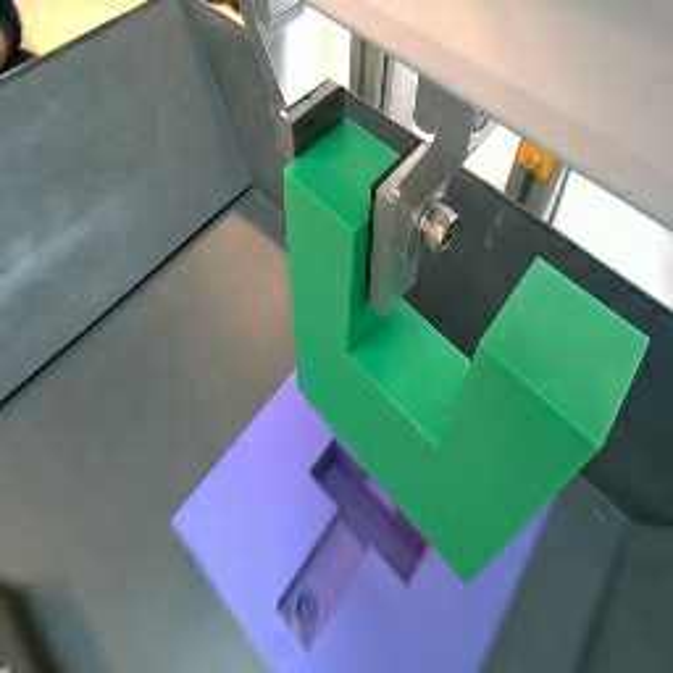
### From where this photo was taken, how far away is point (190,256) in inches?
About 20.9in.

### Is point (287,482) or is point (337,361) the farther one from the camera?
Point (287,482).

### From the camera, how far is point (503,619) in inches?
About 13.9in.

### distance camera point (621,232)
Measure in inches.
About 16.5in.

